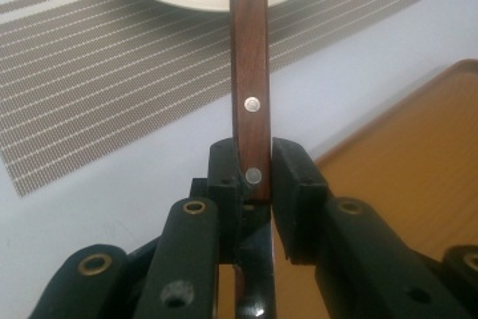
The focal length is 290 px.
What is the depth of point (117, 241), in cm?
17.0
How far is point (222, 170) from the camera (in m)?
0.086
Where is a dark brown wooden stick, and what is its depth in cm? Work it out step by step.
Pixel: (252, 69)
Edges: (232, 101), (268, 100)
Span in the image = sqrt((268 - 232)**2 + (101 - 100)**2) = 36 px
True span ~ 1.3 cm
Depth = focal length * true span / span in the image = 290 * 1.3 / 36 = 10.5 cm
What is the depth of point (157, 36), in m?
0.244
